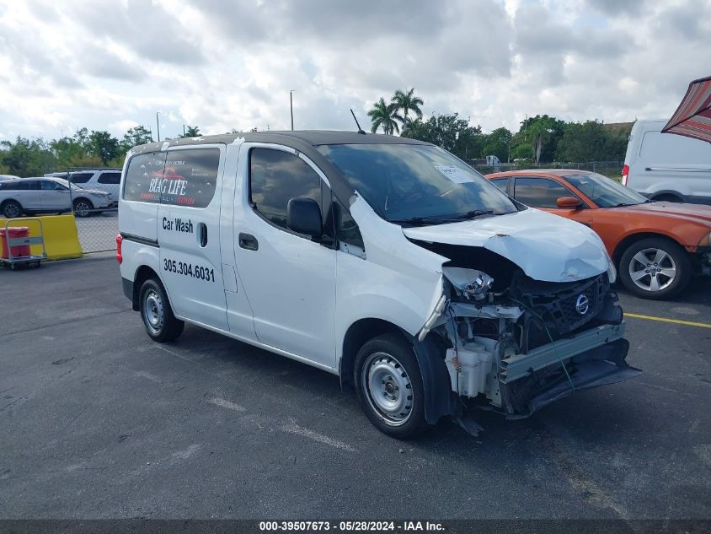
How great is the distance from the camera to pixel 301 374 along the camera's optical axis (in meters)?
5.33

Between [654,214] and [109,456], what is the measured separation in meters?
6.79

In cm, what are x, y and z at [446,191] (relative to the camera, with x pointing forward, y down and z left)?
(462, -60, -71)

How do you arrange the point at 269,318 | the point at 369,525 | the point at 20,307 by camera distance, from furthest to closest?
the point at 20,307 → the point at 269,318 → the point at 369,525

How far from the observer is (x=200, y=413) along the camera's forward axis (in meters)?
4.59

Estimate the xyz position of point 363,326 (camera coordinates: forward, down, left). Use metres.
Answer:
(4.07, 0.41, -0.06)

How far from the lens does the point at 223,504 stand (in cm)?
334

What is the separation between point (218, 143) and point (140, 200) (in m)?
1.49

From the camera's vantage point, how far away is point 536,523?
3.07 m

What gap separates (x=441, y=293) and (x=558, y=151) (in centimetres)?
6646

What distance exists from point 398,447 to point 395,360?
59cm

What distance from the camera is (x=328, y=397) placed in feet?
15.7

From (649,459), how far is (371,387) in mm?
1819

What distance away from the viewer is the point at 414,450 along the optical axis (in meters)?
3.88

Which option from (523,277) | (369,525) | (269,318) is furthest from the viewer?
(269,318)

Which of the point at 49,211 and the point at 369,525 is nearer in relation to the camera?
the point at 369,525

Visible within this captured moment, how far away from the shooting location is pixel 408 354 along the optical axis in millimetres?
3744

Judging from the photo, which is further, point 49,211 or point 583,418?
point 49,211

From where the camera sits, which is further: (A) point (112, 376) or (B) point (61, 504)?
(A) point (112, 376)

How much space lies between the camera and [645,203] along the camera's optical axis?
8.33m

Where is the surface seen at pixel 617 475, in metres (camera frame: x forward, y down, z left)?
(3.51, 1.24, -1.56)

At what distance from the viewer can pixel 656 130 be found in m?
11.7

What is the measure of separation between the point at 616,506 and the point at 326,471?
1.67m
